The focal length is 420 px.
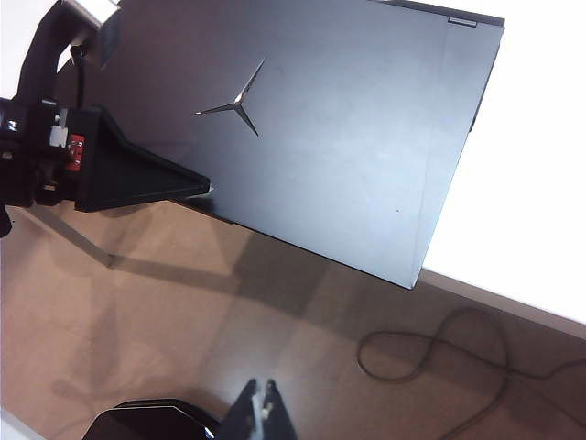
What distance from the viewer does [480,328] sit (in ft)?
3.21

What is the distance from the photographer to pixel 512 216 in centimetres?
29.7

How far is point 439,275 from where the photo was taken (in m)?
0.28

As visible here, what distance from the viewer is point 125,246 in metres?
1.18

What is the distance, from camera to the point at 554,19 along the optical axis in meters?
0.38

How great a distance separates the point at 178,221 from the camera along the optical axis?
3.934 feet

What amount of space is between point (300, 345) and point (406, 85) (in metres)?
0.79

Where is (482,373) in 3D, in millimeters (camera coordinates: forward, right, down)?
(939, 414, 347)

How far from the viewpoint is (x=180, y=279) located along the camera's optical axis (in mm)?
1118

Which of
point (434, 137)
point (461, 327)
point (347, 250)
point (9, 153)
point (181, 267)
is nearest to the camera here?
point (9, 153)

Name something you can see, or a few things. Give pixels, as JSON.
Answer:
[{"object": "cable", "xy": [431, 346]}]

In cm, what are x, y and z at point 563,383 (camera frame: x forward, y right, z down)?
(91.1, 58.0, 36.0)

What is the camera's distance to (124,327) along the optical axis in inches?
42.30

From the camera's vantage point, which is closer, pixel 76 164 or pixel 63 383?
pixel 76 164

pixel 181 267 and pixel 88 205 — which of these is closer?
pixel 88 205

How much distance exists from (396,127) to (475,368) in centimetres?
81.8

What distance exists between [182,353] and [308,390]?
0.32 metres

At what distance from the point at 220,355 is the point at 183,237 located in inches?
13.59
